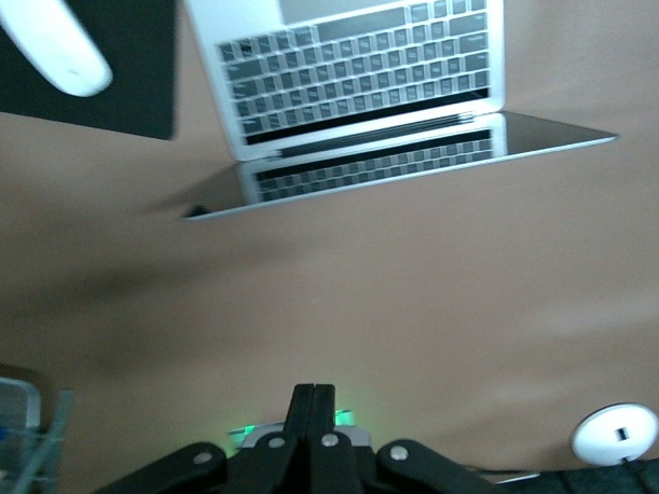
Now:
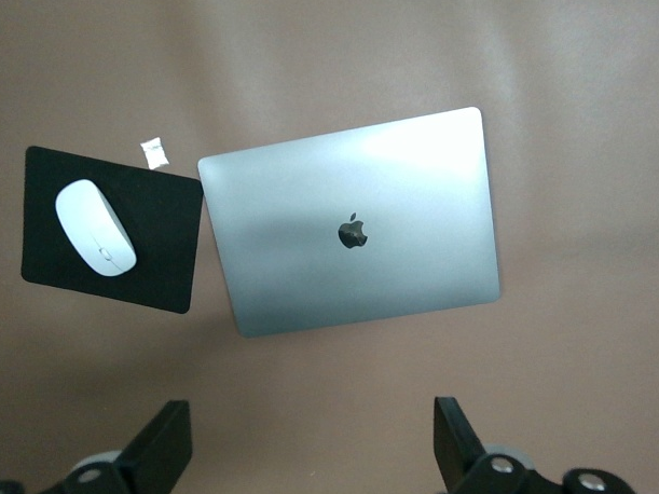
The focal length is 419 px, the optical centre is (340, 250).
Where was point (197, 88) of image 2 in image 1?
out of view
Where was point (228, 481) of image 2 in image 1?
[233, 314]
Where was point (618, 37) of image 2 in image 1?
out of view
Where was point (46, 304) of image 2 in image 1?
[8, 138]
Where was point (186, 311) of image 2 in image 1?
[171, 137]
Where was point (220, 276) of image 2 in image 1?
[208, 94]
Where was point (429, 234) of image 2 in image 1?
[434, 35]
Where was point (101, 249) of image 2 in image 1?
[65, 61]
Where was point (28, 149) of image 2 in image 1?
out of view
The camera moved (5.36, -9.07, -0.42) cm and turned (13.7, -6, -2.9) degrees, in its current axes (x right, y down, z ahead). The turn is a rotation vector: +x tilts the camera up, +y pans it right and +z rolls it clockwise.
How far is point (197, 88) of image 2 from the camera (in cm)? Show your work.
Match in image 1: out of view, so can't triangulate
Estimated depth: about 44.0 cm
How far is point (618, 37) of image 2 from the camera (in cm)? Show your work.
Match in image 1: out of view, so can't triangulate
Estimated depth: about 40.5 cm
